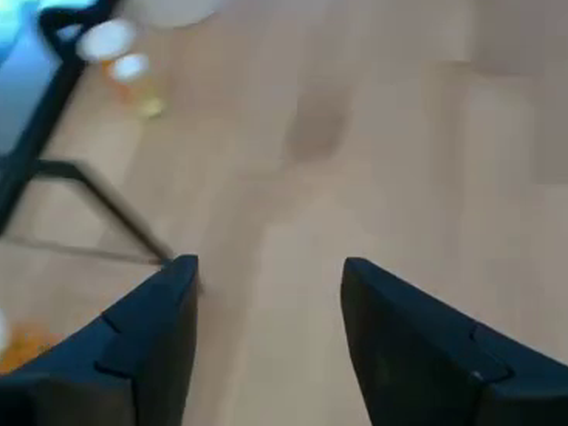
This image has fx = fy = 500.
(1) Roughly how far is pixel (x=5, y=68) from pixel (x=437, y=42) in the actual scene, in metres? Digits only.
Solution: 1.946
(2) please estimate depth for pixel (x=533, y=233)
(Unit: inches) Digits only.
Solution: 14.3
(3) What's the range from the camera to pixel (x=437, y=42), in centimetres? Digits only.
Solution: 46.0
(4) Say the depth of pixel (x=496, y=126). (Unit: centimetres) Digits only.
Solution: 40.9
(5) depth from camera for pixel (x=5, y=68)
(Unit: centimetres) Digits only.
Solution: 188.2
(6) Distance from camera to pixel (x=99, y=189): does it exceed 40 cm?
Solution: No.
